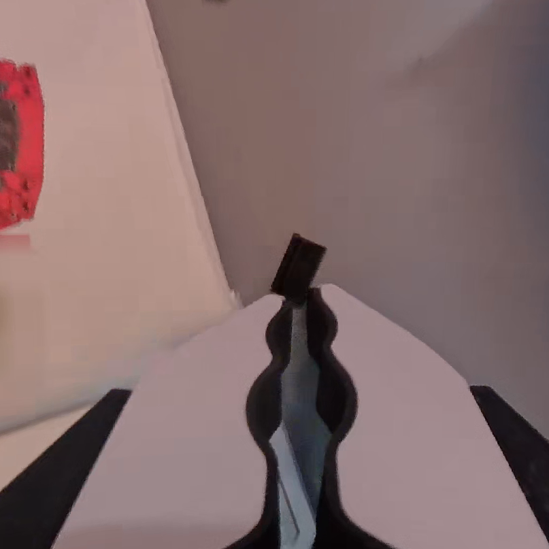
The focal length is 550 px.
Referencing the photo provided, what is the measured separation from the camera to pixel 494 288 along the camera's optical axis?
0.447ft

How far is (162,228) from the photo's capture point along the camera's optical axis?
0.15m

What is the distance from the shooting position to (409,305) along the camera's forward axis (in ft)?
0.46

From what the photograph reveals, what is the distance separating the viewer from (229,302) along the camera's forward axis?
0.488 ft

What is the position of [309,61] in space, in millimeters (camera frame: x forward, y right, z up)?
(152, 10, 54)

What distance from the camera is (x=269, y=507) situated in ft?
0.23

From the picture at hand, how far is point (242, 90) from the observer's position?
155mm

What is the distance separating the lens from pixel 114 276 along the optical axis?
0.509ft

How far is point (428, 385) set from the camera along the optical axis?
0.304 ft

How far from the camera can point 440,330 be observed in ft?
0.45
